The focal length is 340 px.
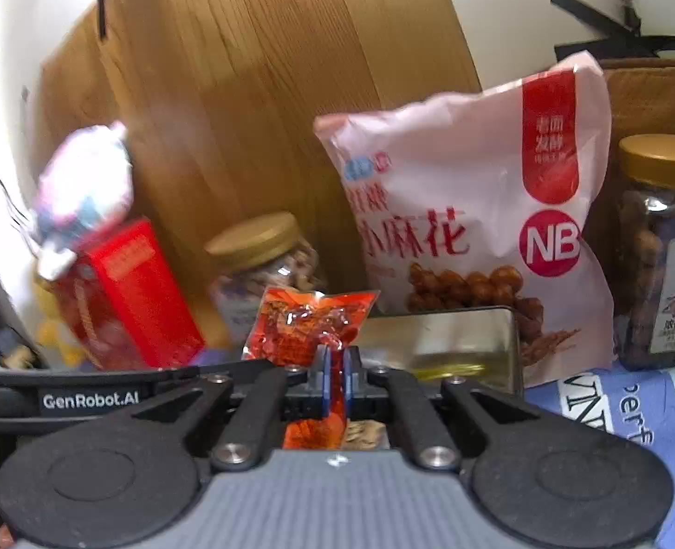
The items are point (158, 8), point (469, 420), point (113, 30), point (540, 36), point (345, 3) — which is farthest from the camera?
point (113, 30)

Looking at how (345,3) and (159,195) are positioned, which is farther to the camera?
(159,195)

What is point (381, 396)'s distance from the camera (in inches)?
3.54

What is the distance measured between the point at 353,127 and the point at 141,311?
31.3cm

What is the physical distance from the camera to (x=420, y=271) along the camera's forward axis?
0.248 metres

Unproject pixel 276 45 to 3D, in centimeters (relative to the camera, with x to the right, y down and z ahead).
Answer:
(-5.6, -21.1, 26.5)

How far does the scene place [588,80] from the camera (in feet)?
0.515

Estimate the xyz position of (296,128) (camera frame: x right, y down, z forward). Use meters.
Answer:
(-0.038, -0.138, 0.305)

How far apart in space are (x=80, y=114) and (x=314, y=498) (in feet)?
1.911

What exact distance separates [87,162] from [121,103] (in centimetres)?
10.7

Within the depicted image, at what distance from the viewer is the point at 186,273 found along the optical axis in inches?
17.52

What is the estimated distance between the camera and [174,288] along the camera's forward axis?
0.417 metres

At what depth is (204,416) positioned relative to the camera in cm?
7.1

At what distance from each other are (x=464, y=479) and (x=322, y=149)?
30.3 cm

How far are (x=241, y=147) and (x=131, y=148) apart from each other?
18.6cm

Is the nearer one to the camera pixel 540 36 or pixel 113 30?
pixel 540 36

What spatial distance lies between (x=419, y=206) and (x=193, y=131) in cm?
26.8

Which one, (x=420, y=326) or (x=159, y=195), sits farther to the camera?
(x=159, y=195)

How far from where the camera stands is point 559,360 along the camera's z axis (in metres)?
0.221

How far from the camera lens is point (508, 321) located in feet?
0.655

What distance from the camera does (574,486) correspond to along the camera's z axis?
3.9 cm

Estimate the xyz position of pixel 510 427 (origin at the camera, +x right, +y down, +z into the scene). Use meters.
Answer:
(0.036, 0.032, 0.061)

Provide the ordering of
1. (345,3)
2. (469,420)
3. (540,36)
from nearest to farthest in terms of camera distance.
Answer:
(469,420) < (540,36) < (345,3)
